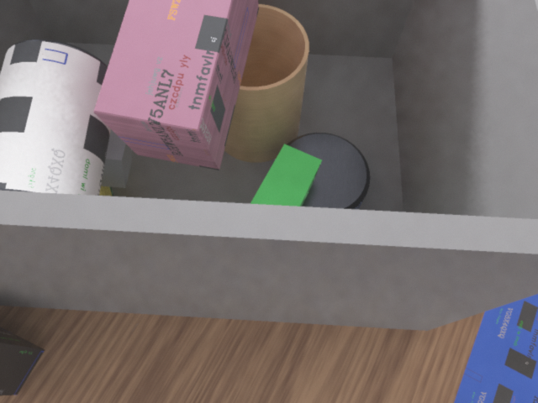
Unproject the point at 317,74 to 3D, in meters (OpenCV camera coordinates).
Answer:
(0.052, -0.136, 0.456)

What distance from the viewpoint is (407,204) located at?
38.3cm

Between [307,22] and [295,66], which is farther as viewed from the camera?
[307,22]

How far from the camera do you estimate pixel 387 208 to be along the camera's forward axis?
395 millimetres

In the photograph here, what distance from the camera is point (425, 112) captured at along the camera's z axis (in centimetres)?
34.7

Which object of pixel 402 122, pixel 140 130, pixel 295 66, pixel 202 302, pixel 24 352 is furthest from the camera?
pixel 402 122

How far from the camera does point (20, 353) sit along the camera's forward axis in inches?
12.43

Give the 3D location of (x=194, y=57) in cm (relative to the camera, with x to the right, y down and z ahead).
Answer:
(-4.2, -8.1, 23.8)

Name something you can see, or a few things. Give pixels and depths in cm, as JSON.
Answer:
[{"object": "can", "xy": [51, 119], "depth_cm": 26.1}]

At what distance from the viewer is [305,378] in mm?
340

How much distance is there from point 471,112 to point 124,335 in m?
0.309

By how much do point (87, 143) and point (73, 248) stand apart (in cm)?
11.4

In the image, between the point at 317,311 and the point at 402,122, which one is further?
the point at 402,122

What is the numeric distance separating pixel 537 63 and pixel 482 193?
7.6cm

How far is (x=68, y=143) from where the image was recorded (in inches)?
10.39

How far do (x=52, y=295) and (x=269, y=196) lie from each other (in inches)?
6.57

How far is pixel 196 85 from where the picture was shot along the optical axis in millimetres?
234

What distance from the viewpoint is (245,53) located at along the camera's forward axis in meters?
0.309
